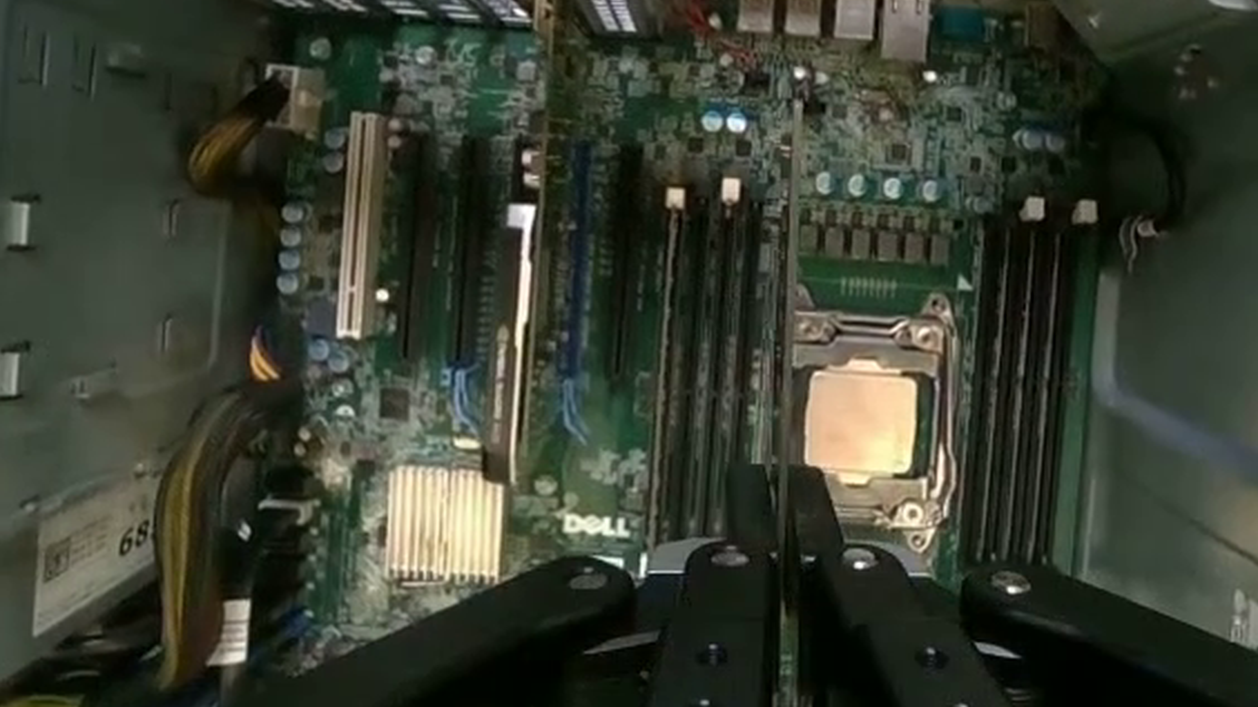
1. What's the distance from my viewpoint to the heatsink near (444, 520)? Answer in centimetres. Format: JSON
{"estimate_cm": 33.9}
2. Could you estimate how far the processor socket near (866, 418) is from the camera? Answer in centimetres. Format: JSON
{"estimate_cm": 34.1}
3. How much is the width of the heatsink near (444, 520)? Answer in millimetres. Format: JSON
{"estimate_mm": 44}
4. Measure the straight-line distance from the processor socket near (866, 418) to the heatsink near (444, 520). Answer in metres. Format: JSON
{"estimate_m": 0.168}
